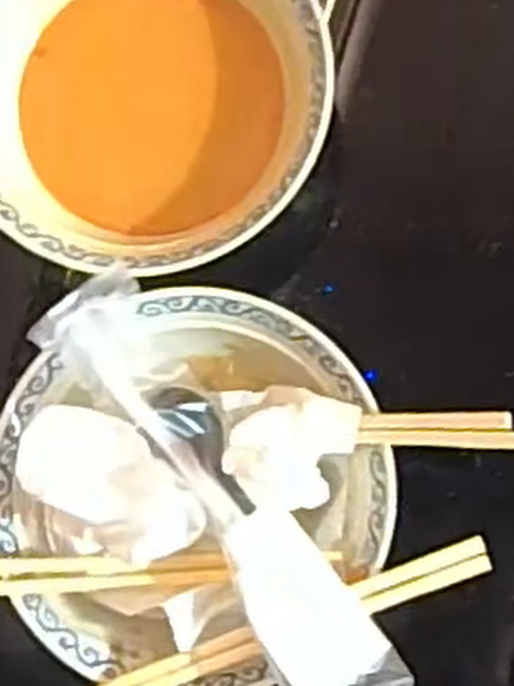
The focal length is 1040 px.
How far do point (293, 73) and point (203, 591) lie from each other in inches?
9.85

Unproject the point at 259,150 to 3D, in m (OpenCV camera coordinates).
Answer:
(0.001, -0.097, 0.528)

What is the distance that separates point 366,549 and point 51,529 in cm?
14.6

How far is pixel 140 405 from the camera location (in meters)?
0.465

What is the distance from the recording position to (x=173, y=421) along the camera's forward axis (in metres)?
0.467

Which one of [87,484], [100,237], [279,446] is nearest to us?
[87,484]

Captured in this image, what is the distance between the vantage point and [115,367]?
0.469 meters

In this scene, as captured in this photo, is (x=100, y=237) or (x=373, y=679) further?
(x=100, y=237)

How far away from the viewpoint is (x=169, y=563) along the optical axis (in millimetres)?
474

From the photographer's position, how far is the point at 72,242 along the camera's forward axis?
508 mm

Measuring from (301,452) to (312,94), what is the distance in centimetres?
17.0

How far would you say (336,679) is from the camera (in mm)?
441

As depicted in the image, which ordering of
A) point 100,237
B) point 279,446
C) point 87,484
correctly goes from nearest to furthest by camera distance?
point 87,484 < point 279,446 < point 100,237

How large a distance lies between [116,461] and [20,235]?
0.132m

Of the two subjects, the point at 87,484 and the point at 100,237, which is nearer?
the point at 87,484

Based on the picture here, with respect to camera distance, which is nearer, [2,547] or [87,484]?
[87,484]

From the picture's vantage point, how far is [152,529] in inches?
16.58

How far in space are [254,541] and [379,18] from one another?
1.008 feet

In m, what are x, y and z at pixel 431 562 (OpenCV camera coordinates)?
(0.078, 0.097, 0.455)

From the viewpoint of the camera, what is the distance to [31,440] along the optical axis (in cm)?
44.9

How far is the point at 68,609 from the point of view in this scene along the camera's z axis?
1.614ft

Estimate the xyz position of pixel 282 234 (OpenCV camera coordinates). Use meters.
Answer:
(0.016, -0.064, 0.621)

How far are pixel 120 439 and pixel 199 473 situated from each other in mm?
40
